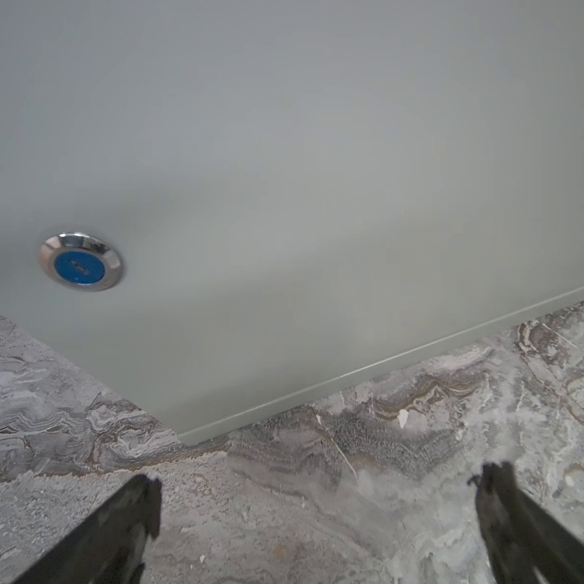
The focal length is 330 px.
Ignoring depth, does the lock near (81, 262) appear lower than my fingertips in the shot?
No.
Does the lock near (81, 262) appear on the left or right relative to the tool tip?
I'd say left.
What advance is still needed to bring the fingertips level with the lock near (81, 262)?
Looks like 55 mm.
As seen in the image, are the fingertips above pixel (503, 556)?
Yes.
